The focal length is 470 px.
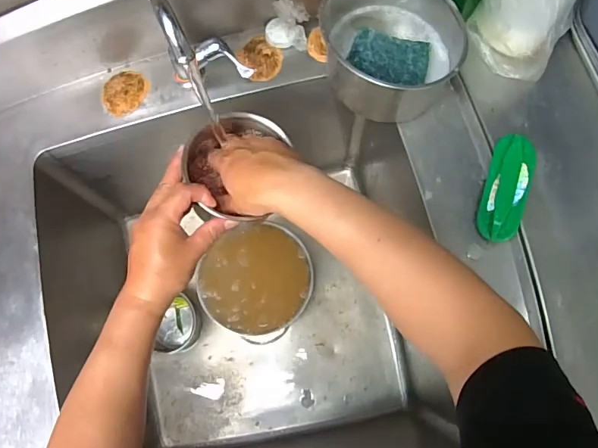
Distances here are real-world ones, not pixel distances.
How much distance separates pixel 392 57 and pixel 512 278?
31.2 centimetres

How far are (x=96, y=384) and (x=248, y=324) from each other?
42.2cm

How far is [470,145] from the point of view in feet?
1.919

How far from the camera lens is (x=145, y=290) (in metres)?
0.425

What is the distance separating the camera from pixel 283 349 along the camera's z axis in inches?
34.72

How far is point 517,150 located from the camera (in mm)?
510

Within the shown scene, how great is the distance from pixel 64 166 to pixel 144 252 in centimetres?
34.3

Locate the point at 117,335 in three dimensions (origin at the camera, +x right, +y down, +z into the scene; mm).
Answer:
(-165, 105, 398)

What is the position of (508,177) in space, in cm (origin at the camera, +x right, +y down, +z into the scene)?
(24.8, -5.3, 50.6)

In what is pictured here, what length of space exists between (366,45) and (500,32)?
189mm

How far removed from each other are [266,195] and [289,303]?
0.395 m

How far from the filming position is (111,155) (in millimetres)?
703

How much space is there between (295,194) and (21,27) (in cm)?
41.9

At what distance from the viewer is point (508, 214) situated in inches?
19.91

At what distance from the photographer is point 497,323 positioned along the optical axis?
0.342m

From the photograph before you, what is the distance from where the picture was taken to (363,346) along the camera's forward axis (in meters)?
0.875

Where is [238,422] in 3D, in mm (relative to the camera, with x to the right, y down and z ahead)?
(-108, 387, 842)

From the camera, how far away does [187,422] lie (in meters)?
0.843
